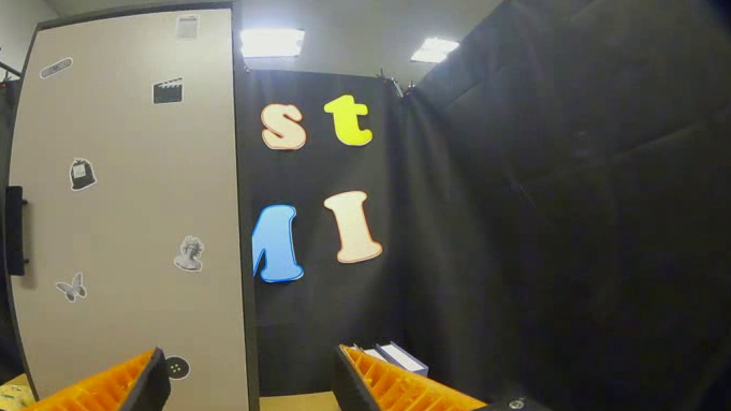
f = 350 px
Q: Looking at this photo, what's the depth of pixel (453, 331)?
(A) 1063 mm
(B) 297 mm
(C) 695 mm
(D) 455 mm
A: (A)
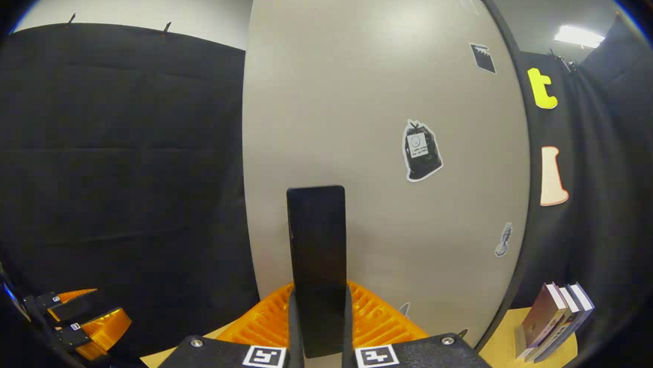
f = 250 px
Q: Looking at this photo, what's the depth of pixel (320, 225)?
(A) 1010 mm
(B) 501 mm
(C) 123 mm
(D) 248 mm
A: (C)
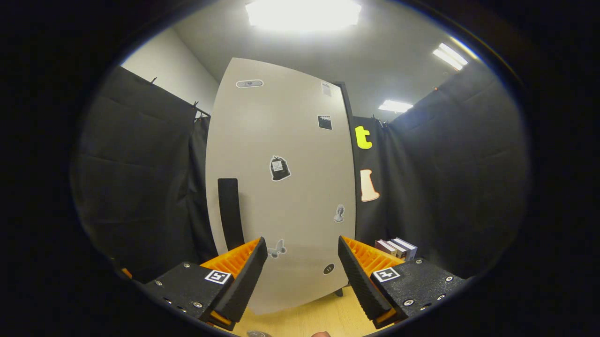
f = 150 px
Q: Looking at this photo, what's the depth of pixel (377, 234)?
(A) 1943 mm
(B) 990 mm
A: (B)
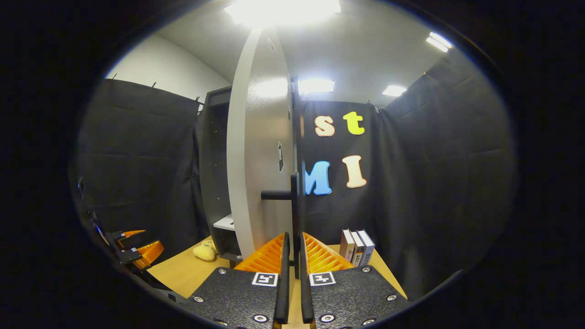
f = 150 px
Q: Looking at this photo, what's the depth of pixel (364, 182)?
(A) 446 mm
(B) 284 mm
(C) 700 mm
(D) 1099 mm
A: (D)
